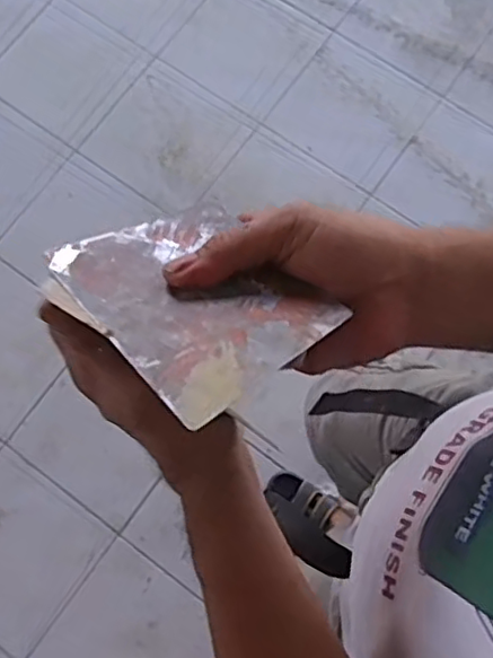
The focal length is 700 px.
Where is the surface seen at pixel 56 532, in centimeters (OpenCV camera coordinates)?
(-37.9, 40.5, 136.7)

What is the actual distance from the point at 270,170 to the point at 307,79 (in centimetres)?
26.8

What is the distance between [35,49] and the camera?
1.59m

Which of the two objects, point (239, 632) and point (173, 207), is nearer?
point (239, 632)

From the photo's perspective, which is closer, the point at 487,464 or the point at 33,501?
the point at 487,464

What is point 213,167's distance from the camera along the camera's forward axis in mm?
1551

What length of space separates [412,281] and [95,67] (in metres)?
1.45

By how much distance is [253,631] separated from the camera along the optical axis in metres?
0.35

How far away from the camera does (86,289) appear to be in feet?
1.11

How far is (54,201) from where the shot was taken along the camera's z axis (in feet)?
5.01

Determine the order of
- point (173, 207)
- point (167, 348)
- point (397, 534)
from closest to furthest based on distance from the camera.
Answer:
1. point (167, 348)
2. point (397, 534)
3. point (173, 207)

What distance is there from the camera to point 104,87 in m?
1.58

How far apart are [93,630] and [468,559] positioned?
1.17 meters

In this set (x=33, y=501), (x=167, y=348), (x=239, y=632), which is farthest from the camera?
(x=33, y=501)

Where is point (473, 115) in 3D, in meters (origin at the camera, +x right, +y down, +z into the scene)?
(0.497, -0.471, 1.575)

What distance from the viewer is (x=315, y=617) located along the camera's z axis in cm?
36.7

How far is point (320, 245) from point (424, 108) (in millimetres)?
1373

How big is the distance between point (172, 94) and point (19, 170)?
38.6cm

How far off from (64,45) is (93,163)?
0.30 metres

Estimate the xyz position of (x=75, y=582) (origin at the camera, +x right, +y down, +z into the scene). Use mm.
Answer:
(-337, 496, 1342)

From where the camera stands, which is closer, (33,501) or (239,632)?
(239,632)

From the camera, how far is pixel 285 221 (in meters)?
0.33

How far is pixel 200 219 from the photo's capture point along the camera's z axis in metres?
0.37
